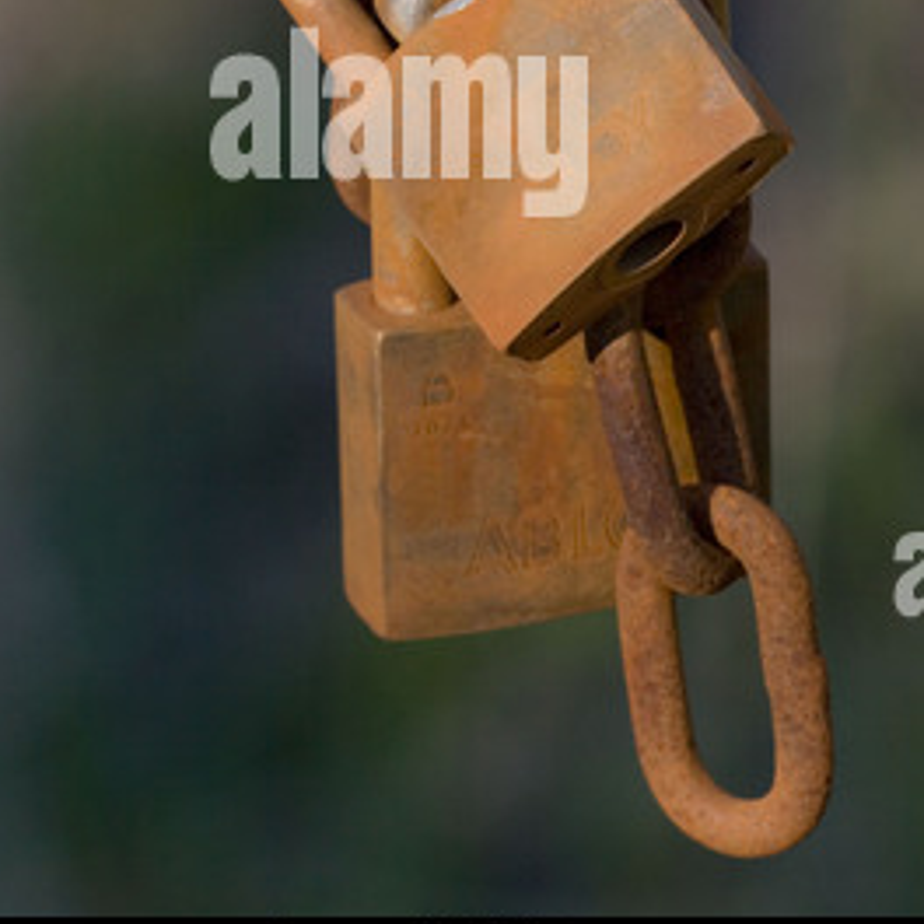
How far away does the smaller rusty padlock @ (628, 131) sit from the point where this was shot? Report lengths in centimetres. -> 41.6
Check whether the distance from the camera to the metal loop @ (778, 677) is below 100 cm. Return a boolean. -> true
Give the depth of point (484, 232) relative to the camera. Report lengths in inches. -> 16.7
